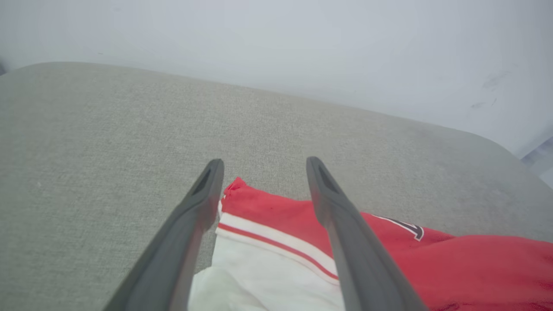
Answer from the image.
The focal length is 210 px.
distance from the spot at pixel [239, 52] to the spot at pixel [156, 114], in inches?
12.5 in
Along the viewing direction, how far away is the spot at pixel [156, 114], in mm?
283 mm
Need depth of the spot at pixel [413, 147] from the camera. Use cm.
37.2 cm
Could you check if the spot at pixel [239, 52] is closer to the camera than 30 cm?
No
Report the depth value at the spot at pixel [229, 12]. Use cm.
46.5 cm
